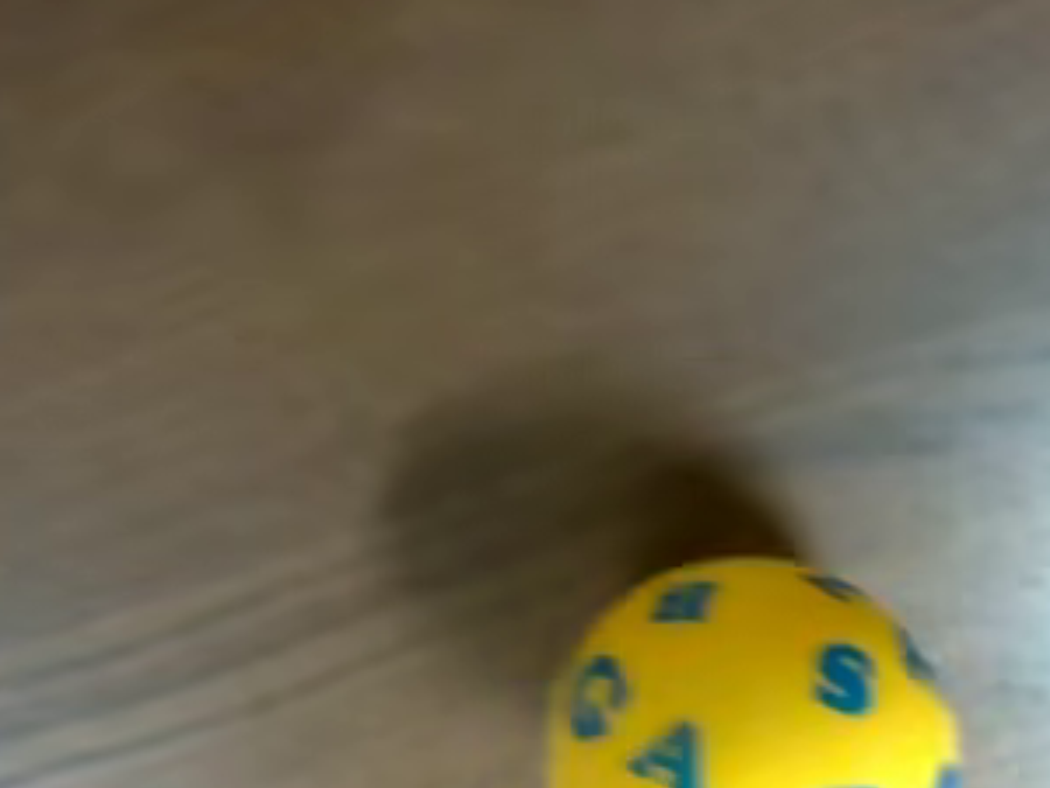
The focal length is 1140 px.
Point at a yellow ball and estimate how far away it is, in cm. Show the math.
Location: (757, 765)
Opposite edges: (551, 759), (957, 759)
Size in the image = 957 - 551 = 406 px
Physical size ≈ 6.2 cm
Depth = focal length * physical size / size in the image = 1140 * 6.2 / 406 = 17.4 cm
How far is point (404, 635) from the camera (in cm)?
21.2
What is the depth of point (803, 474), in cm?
20.6
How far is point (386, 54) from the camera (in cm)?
17.1
